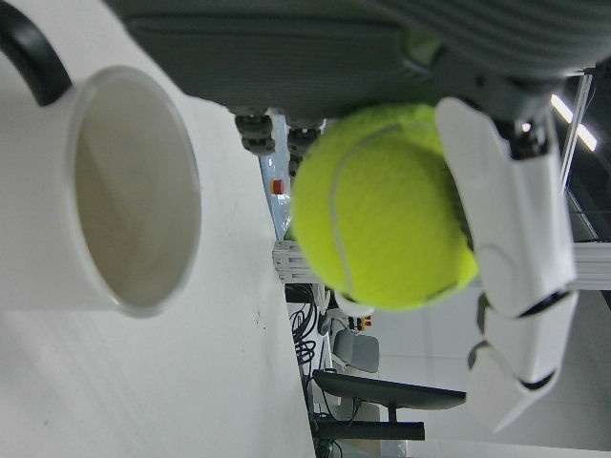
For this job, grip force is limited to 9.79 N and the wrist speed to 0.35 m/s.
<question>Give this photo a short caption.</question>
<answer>Robot hand holding a tennis ball near a white mug</answer>
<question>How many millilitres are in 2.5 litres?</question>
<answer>There are 2,500 millilitres in 2.5 litres.</answer>
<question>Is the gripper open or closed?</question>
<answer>Partly closed, around an object</answer>
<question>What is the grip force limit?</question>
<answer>The grip force limit is 9.79 N.</answer>
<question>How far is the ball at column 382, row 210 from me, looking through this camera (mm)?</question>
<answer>100mm or so.</answer>
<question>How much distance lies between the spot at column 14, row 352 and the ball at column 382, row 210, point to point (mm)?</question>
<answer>Looks like 208mm.</answer>
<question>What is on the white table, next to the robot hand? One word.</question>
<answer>Mug</answer>
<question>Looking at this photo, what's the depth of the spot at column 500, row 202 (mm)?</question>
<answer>78mm from the camera.</answer>
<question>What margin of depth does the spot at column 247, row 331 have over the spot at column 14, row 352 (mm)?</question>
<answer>By about 344mm.</answer>
